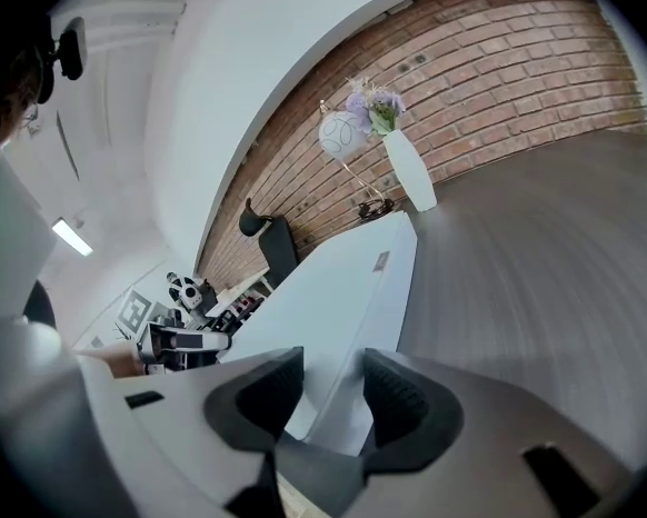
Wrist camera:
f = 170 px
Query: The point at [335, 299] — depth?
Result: 157 millimeters.
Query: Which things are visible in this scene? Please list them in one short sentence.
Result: The scene shows a black two-fingered gripper, a white piece of furniture, a grey surface, a white vase, purple flowers, a white globe-shaped ornament or lamp, a dark chair and a black-and-white robot in the background.
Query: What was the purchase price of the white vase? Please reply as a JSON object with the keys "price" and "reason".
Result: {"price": null, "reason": "The price cannot be determined from the photo."}
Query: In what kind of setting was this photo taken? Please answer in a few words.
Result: An indoor room with a brick-patterned wall.
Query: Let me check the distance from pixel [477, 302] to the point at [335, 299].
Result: 139 millimeters.
